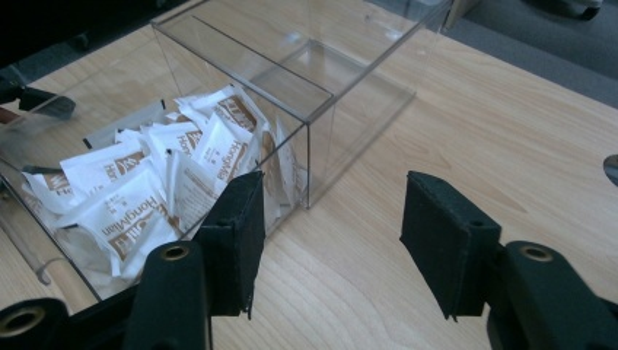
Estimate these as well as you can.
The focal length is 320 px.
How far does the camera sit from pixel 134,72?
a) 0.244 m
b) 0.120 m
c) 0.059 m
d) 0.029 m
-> a
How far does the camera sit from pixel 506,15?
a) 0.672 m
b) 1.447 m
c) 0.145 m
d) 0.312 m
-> b
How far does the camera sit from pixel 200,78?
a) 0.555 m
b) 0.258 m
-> b
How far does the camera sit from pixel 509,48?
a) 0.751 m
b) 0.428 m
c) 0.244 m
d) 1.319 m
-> d
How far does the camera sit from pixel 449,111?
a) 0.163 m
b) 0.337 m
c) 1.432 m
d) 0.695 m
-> b
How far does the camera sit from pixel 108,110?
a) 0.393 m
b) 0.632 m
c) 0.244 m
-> c
